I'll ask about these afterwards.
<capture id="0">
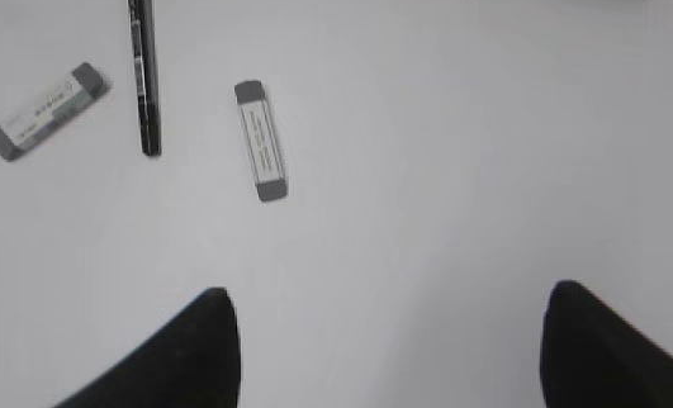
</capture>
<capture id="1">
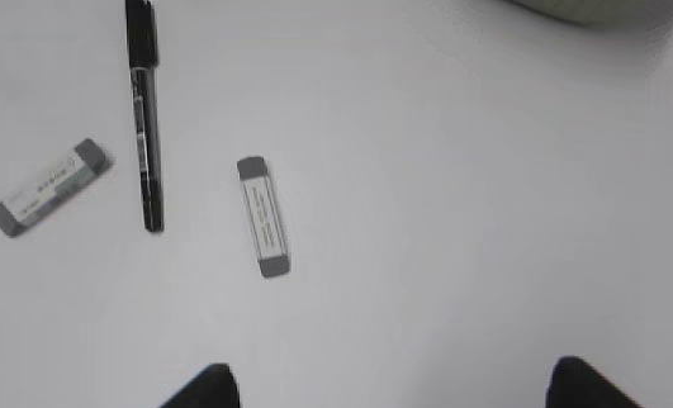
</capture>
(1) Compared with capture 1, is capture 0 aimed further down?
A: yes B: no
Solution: A
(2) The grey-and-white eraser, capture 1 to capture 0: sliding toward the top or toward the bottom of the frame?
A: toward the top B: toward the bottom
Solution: A
